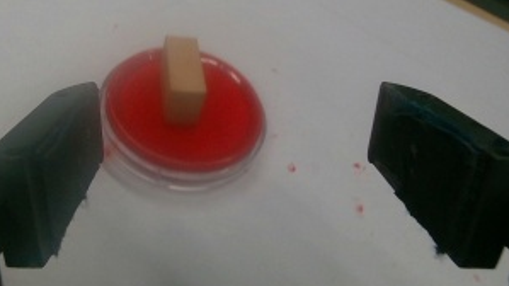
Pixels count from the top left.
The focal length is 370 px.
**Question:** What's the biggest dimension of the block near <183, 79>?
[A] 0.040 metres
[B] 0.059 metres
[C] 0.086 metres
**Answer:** A

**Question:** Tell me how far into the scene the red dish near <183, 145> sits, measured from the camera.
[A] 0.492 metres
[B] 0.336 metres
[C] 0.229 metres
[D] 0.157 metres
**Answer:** D

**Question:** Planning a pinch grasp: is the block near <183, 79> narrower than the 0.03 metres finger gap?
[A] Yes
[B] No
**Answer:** A

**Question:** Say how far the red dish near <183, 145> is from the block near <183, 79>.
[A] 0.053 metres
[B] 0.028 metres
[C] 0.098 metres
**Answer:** B

